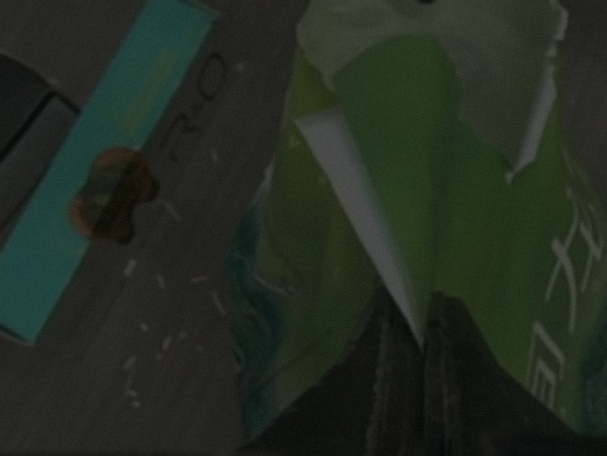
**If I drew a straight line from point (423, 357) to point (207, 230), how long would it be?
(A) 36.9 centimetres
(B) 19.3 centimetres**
(A) 36.9 centimetres

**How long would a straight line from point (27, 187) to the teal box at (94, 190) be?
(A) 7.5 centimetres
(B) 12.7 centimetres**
(A) 7.5 centimetres

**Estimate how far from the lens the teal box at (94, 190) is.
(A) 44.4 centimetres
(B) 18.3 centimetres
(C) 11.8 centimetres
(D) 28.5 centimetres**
(A) 44.4 centimetres

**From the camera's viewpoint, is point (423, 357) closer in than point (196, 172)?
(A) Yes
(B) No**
(A) Yes

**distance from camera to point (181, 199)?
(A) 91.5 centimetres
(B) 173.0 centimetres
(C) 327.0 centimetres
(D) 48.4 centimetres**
(D) 48.4 centimetres

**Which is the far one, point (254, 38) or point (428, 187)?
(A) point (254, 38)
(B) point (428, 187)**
(A) point (254, 38)

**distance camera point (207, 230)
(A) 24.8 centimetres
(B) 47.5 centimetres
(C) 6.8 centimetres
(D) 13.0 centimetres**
(B) 47.5 centimetres

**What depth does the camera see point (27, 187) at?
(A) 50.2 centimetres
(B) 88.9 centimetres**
(A) 50.2 centimetres

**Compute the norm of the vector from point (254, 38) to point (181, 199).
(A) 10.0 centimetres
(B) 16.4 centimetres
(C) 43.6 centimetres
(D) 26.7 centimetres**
(A) 10.0 centimetres

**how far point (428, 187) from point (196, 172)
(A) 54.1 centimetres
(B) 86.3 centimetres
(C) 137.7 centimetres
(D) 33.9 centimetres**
(D) 33.9 centimetres

